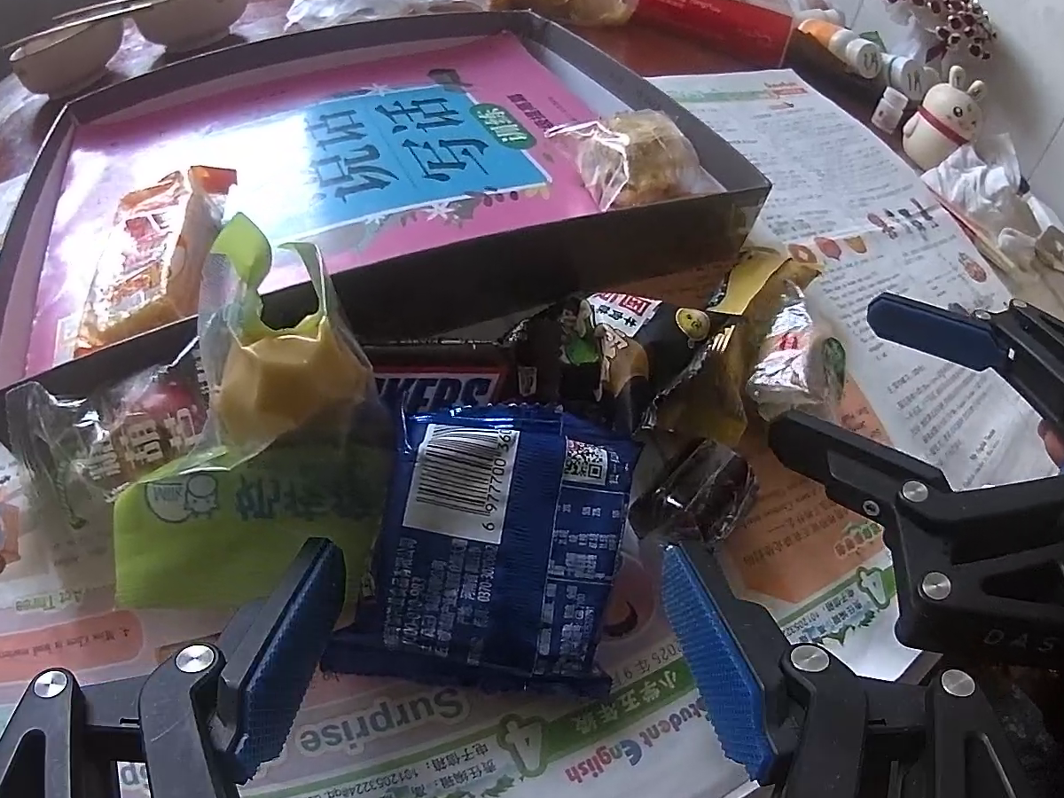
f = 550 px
Prompt: Pick right or left: which side of the rabbit figurine is the dark shallow box at (453,286) on in the image?
a: left
b: right
Response: a

Prompt: Horizontal position check: is the blue foil snack packet right or left of the rabbit figurine in the image?
a: left
b: right
Response: a

Prompt: With respect to the blue foil snack packet, does the rabbit figurine appear down or up in the frame?
a: up
b: down
Response: a

